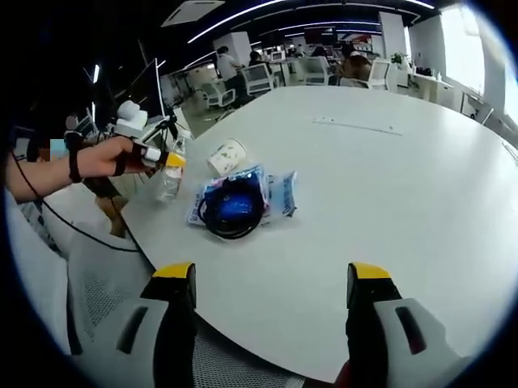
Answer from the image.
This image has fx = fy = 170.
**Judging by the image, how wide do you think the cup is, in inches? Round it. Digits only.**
2

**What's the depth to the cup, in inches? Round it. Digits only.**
15

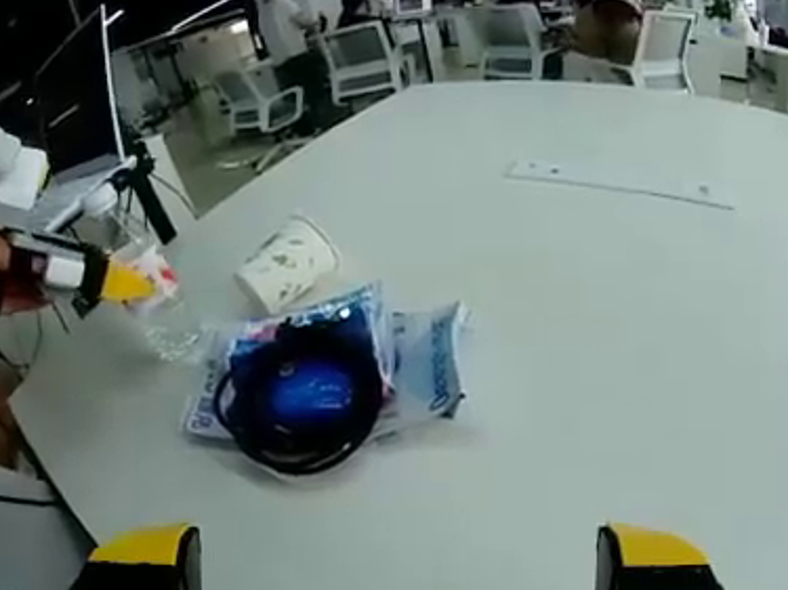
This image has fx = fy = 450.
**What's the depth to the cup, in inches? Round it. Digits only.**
15

